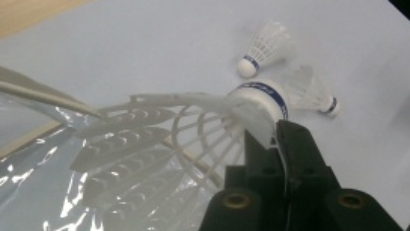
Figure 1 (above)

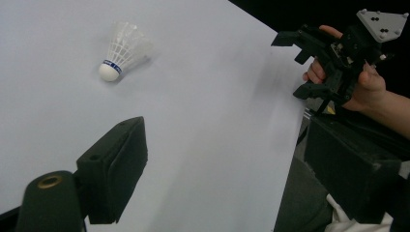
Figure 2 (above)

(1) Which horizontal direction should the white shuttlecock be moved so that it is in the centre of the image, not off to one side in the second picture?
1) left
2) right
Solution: 2
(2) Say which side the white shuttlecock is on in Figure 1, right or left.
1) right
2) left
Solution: 1
